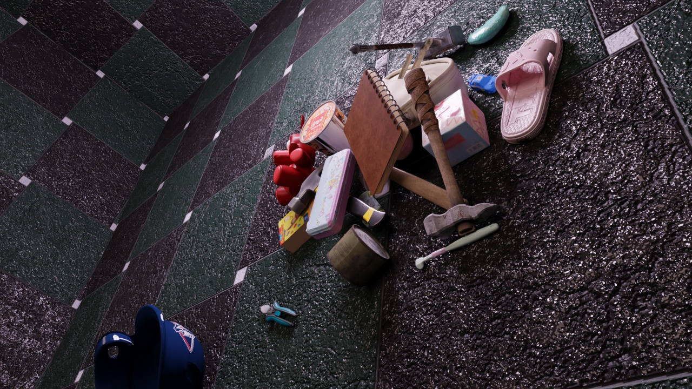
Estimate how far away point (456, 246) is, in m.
0.78
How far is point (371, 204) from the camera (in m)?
0.98
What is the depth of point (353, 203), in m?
1.02
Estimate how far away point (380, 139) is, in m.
0.98
